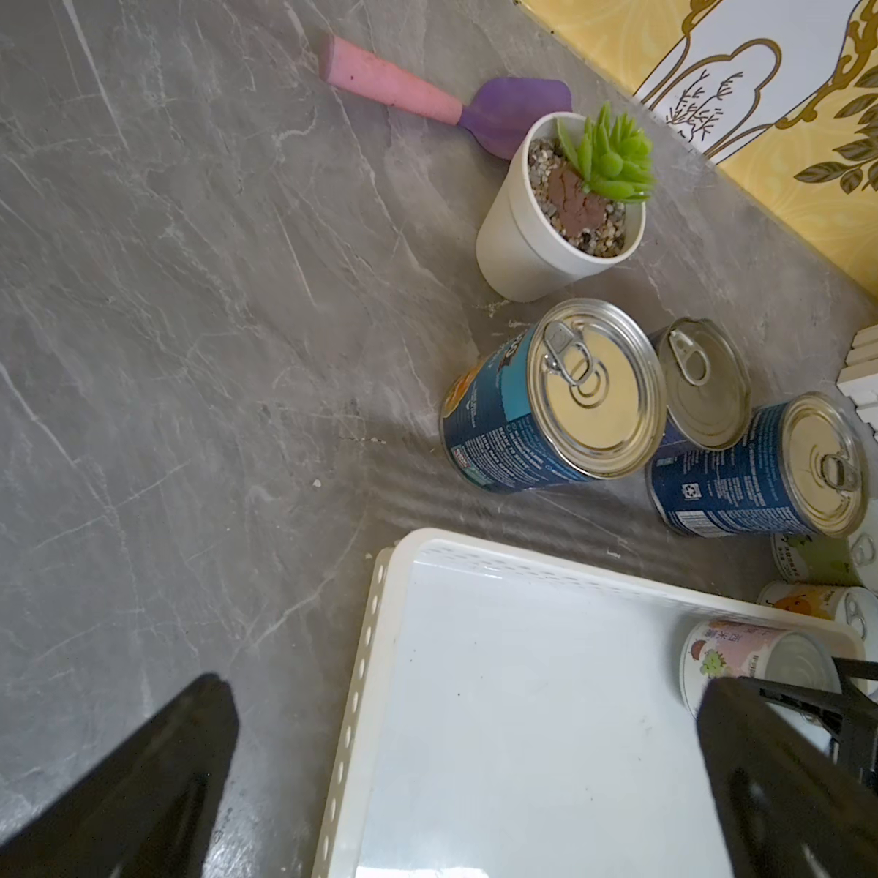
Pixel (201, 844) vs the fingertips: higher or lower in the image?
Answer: Pixel (201, 844) is lower in the image.
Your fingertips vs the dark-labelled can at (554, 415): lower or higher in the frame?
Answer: The fingertips are lower in the frame.
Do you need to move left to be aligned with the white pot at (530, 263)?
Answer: no
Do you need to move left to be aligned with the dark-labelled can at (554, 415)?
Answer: no
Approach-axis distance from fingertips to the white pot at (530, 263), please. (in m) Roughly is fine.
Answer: The white pot at (530, 263) is 0.26 m ahead.
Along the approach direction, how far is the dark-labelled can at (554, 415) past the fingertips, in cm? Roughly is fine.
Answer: It's 15 cm.
